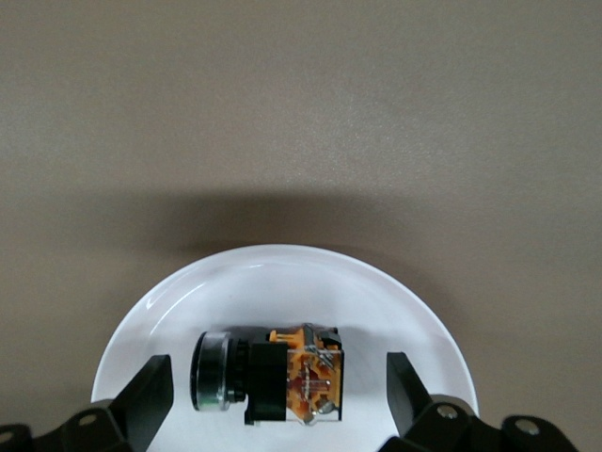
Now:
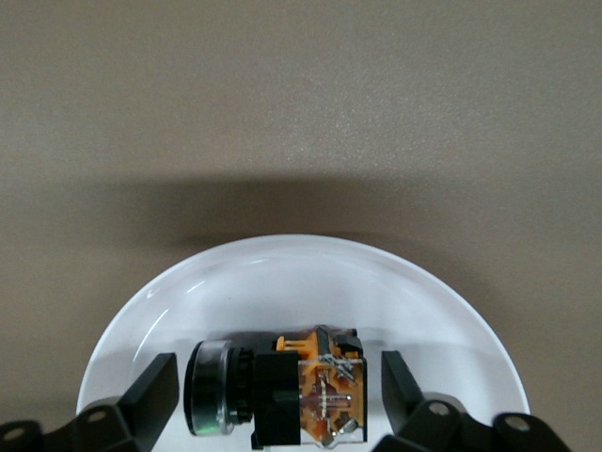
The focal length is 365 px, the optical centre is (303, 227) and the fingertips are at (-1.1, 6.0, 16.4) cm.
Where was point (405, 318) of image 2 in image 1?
[379, 320]
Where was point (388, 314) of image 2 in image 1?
[365, 315]
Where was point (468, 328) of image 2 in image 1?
[431, 331]
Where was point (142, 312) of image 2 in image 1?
[154, 305]
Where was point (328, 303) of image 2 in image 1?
[314, 304]
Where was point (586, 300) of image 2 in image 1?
[528, 312]
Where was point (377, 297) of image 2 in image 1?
[356, 301]
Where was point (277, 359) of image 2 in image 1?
[270, 348]
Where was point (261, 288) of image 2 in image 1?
[258, 289]
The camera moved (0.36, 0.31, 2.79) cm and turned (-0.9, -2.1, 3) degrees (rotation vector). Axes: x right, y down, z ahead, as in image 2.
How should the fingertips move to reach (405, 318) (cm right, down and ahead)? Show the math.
Same point in image 1: (379, 320)
Lens distortion: small
Without the rotation = (379, 320) rotated by (0.9, 2.1, -3) degrees = (397, 310)
Shift in x = 397 − 405 = -8 px, too small to triangulate
Depth ≈ 14.9 cm
Right of the camera = (x − centre x) × depth ÷ focal length = (405 − 303) × 14.9 ÷ 365 = 4.2 cm
Down from the camera = (y − centre y) × depth ÷ focal length = (318 − 227) × 14.9 ÷ 365 = 3.7 cm
From the fingertips = (right, down, depth) − fingertips = (4.2, 3.7, 14.9) − (-1.1, 6.0, 16.4) = (5.3, -2.3, -1.5) cm
Between the fingers? no
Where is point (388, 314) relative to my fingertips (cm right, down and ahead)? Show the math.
Same point in image 1: (365, 315)
Lens distortion: small
Without the rotation = (365, 315) rotated by (0.9, 2.1, -3) degrees = (383, 306)
Shift in y = 306 − 314 = -8 px, too small to triangulate
Depth ≈ 14.9 cm
Right of the camera = (x − centre x) × depth ÷ focal length = (388 − 303) × 14.9 ÷ 365 = 3.5 cm
Down from the camera = (y − centre y) × depth ÷ focal length = (314 − 227) × 14.9 ÷ 365 = 3.6 cm
From the fingertips = (right, down, depth) − fingertips = (3.5, 3.6, 14.9) − (-1.1, 6.0, 16.4) = (4.6, -2.4, -1.5) cm
Between the fingers? no
